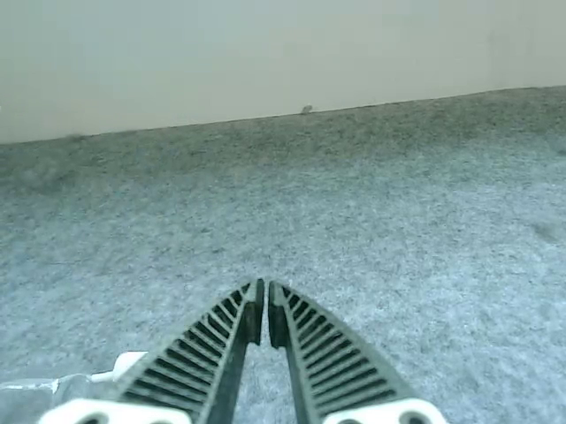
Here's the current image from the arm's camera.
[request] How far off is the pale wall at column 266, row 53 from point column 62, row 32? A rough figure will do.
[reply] About 201 mm.
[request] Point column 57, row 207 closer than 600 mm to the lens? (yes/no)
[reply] Yes.
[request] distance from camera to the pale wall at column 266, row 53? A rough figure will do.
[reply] About 407 mm.
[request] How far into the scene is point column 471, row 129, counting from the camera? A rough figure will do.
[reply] About 379 mm.
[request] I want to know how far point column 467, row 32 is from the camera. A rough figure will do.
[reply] About 395 mm.
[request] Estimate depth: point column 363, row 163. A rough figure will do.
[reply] About 356 mm.
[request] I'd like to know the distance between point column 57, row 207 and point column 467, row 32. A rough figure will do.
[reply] About 422 mm.
